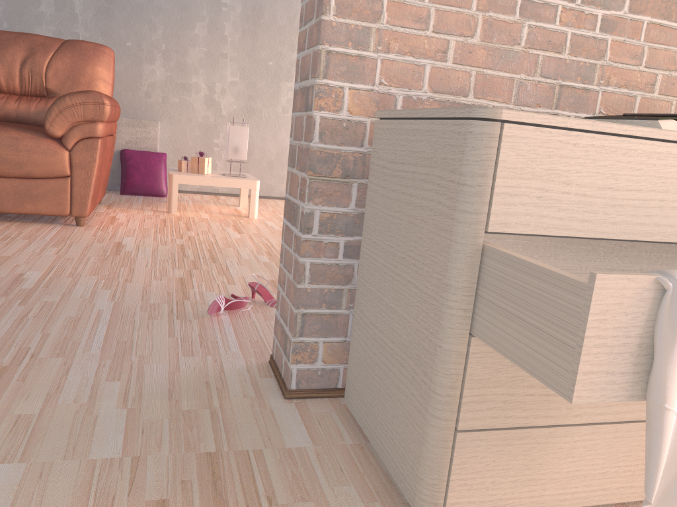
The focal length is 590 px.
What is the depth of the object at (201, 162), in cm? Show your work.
Edge pixels: (201, 151), (201, 174)
True size ≈ 14.7 cm
Apparent size = 174 − 151 = 23 px
Distance from the camera = focal length × true size ÷ apparent size = 590 × 14.7 ÷ 23 = 377.1 cm
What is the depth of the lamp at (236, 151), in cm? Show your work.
Edge pixels: (233, 118), (229, 175)
True size ≈ 37.7 cm
Apparent size = √((233 − 229)² + (175 − 118)²) = 57 px
Distance from the camera = focal length × true size ÷ apparent size = 590 × 37.7 ÷ 57 = 390.2 cm
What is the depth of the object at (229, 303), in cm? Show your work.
Edge pixels: (208, 308), (252, 301)
True size ≈ 13.4 cm
Apparent size = √((252 − 208)² + (308 − 301)²) = 45 px
Distance from the camera = focal length × true size ÷ apparent size = 590 × 13.4 ÷ 45 = 175.7 cm
